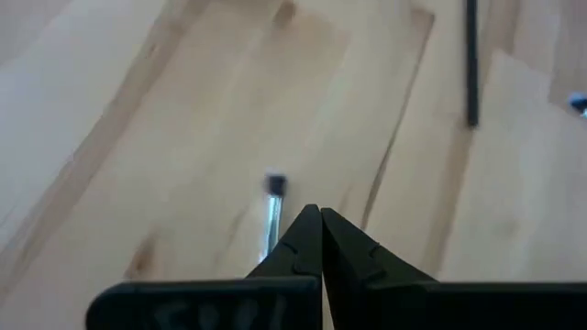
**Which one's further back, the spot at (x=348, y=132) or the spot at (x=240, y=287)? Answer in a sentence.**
Of the spot at (x=348, y=132) and the spot at (x=240, y=287), the one sitting further away is the spot at (x=348, y=132).

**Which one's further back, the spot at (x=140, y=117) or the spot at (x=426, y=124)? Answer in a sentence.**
Of the spot at (x=140, y=117) and the spot at (x=426, y=124), the one sitting further away is the spot at (x=426, y=124).

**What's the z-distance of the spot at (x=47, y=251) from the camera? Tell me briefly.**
The spot at (x=47, y=251) is at a depth of 11.5 cm.

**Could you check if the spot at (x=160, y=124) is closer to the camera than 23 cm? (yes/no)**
Yes.

